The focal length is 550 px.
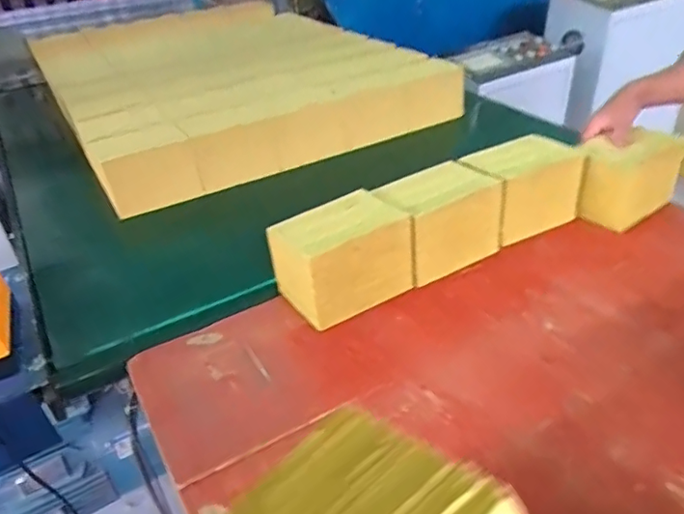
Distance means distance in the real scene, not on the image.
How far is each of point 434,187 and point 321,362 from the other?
303 mm

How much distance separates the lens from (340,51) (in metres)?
1.459

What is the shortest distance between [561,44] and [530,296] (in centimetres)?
182.0

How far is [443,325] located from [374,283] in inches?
4.13

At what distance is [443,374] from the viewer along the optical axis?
25.81 inches

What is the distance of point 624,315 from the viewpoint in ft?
2.363

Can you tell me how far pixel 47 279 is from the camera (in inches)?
32.06

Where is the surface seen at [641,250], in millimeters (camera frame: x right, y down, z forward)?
(457, -10, 844)

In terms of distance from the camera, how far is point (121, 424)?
1181mm

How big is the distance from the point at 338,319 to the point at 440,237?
0.618 ft

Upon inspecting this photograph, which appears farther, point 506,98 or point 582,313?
point 506,98

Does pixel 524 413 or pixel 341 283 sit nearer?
pixel 524 413

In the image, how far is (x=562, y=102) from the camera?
2.229 metres

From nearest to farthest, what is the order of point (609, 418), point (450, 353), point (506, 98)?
point (609, 418) → point (450, 353) → point (506, 98)

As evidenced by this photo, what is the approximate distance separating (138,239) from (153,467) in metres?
0.589

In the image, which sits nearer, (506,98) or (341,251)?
(341,251)

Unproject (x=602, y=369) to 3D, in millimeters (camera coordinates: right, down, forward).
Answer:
(305, 132, 646)

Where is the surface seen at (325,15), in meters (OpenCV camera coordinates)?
(-0.072, -1.056, 2.424)

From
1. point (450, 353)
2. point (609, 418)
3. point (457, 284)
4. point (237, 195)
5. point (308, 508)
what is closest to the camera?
point (308, 508)

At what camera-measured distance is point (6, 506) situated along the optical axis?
1103mm

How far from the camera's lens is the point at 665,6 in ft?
7.100

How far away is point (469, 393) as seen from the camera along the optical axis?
628mm
